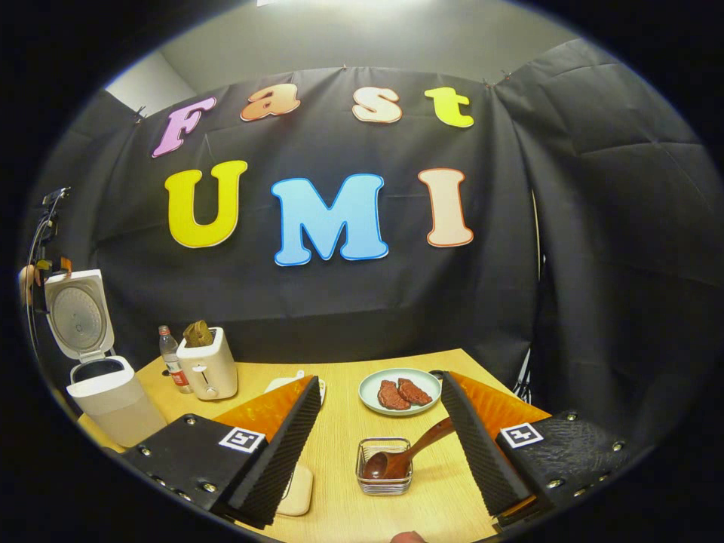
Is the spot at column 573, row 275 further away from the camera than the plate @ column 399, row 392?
yes
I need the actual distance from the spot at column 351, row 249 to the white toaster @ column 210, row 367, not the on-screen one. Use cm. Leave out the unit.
54.7
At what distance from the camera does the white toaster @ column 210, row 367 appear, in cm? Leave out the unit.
45.6
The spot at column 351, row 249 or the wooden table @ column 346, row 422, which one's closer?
wooden table @ column 346, row 422
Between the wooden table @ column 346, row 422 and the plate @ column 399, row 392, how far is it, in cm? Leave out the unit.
14.2
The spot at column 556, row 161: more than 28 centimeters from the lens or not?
yes
